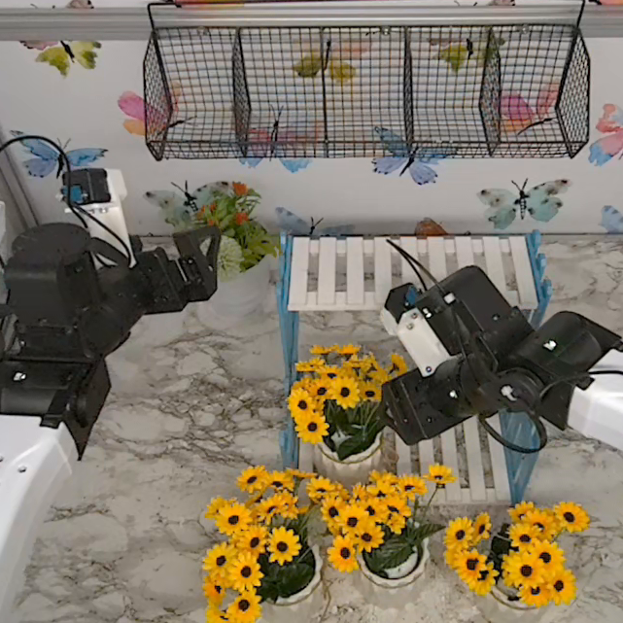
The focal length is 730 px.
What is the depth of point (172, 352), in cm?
108.9
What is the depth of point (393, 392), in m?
0.72
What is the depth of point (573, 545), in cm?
90.5
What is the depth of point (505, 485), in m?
0.93
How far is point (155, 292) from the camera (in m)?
0.68
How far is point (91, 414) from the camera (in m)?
0.56
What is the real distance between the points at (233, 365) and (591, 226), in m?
0.66
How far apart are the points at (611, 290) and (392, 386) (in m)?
0.60
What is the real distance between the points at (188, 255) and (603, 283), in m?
0.75
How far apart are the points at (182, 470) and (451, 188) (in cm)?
61.6
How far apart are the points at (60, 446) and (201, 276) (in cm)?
21.4
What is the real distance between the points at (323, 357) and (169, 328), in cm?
33.9
